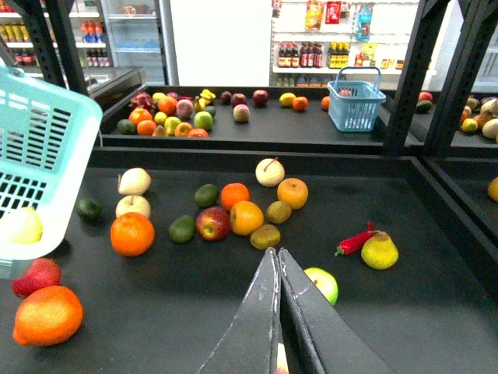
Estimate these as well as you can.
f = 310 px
How far the fingers are from the lemon at pixel <21, 227> (centimetres)? Just the number.
Answer:
44.4
